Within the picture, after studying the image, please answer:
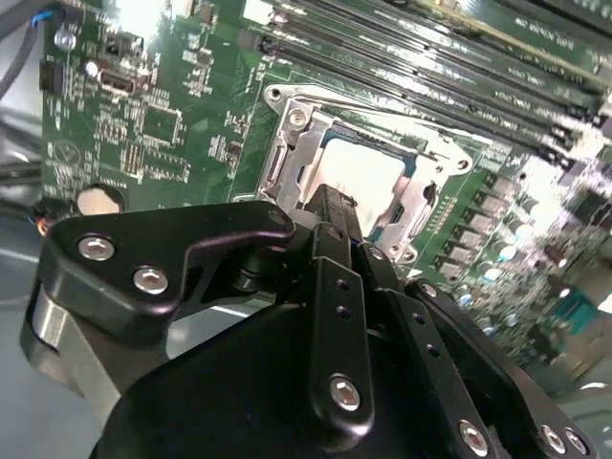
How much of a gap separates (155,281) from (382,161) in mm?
128

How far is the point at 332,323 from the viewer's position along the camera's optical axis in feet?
0.25

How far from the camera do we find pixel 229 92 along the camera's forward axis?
16.6cm

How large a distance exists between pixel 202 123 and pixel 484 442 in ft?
0.52

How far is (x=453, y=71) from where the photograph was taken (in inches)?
6.32

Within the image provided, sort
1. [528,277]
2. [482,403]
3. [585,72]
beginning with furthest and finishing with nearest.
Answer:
[528,277] > [585,72] > [482,403]

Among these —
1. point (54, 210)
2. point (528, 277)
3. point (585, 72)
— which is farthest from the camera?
point (528, 277)

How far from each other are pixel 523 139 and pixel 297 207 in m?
0.11

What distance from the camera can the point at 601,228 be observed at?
190mm

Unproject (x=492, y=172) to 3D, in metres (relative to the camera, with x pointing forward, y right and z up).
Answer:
(0.185, 0.093, 0.027)

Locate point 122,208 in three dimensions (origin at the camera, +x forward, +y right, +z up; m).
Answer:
(0.191, -0.092, 0.009)

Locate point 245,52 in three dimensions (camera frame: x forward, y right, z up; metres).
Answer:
(0.158, -0.025, 0.074)

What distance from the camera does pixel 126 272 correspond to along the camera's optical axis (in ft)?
0.22

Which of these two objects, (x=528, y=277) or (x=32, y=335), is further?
(x=528, y=277)

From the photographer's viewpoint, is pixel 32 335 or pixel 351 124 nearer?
pixel 32 335

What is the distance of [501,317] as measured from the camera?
0.23 m

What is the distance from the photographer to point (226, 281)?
0.348 ft

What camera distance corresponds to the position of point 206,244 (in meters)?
0.09

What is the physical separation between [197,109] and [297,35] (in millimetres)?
55

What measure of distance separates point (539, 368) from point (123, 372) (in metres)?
0.26

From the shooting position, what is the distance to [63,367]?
0.241ft

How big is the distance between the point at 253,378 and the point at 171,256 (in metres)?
0.03

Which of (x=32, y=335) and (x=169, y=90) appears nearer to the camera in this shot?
(x=32, y=335)
